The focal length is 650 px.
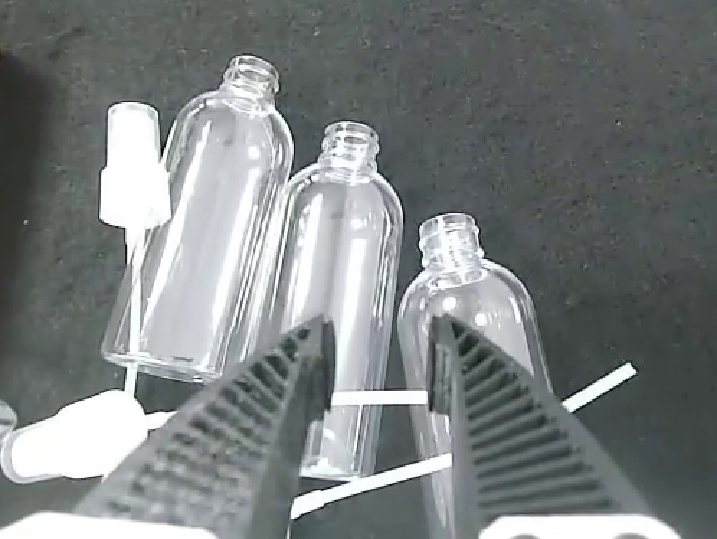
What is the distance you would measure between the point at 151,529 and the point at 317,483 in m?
0.126

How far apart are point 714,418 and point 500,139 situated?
0.367 feet

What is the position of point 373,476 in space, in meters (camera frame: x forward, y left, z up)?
(0.203, -0.005, -0.063)

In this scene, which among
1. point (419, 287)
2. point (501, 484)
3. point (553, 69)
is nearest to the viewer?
point (501, 484)

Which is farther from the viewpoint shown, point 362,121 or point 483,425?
point 362,121

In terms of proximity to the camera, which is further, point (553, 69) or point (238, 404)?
point (553, 69)

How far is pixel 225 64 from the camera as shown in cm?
24.7

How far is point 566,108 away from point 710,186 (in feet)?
0.179

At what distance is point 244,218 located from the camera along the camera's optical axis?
0.202 metres

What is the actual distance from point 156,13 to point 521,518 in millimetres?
240

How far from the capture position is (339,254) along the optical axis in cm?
19.0

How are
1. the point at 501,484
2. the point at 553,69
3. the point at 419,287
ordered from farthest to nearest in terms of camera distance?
the point at 553,69, the point at 419,287, the point at 501,484

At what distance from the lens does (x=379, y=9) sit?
0.808 ft

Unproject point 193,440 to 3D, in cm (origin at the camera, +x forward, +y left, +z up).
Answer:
(10.0, 2.5, -2.5)

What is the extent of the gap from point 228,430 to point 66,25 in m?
0.220

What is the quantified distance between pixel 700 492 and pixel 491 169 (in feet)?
0.387

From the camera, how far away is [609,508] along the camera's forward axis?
0.086 m

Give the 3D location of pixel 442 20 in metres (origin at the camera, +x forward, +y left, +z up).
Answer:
(0.242, -0.032, 0.094)

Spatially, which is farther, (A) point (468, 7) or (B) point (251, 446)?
(A) point (468, 7)

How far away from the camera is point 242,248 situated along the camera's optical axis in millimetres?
200

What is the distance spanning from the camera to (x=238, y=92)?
0.698 feet

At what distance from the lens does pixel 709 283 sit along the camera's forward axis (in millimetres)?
207

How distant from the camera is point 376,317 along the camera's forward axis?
189 millimetres
